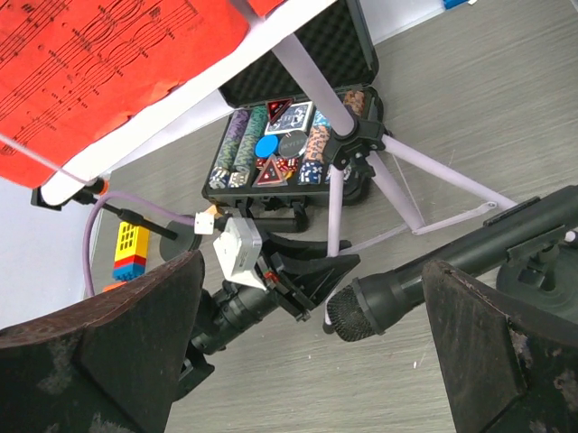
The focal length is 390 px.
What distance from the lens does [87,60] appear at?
205 mm

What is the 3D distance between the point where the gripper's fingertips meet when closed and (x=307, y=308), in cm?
31.9

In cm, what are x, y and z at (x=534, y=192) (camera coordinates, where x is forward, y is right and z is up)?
(50.1, 33.1, 3.2)

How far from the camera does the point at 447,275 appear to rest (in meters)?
0.117

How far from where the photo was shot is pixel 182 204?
0.889 meters

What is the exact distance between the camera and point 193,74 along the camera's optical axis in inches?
8.28

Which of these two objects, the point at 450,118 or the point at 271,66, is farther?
the point at 271,66

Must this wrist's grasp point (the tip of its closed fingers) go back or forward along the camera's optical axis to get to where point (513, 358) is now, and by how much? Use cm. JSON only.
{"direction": "back", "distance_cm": 7.2}

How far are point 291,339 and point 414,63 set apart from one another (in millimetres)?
530

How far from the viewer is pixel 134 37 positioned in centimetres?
19.5

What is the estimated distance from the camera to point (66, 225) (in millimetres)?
1056

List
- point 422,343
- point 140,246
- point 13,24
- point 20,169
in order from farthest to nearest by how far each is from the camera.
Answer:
1. point 140,246
2. point 422,343
3. point 20,169
4. point 13,24

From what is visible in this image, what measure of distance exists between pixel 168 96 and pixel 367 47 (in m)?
0.498

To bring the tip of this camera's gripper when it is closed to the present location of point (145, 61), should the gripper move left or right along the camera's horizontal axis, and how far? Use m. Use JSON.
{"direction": "left", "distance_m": 0.081}

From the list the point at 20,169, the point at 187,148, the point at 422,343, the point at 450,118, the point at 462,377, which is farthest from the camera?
the point at 187,148

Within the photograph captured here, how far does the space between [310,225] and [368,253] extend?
0.412 ft

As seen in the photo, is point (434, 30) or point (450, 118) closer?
point (450, 118)

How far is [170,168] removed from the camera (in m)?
0.973

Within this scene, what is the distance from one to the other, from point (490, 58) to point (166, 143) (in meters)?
0.765

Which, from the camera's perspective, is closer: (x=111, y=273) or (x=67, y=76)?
(x=67, y=76)

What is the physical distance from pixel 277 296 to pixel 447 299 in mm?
311

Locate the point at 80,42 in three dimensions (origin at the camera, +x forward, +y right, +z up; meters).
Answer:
(0.198, -0.102, 0.085)

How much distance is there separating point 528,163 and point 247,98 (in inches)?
21.23

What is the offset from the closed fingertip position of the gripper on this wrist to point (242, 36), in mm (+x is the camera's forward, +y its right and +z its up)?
(48, -31, 108)

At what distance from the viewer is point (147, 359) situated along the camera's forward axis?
0.105 meters

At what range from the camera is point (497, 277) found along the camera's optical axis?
478 millimetres

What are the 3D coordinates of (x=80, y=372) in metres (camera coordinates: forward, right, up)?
(0.077, -0.039, -0.030)
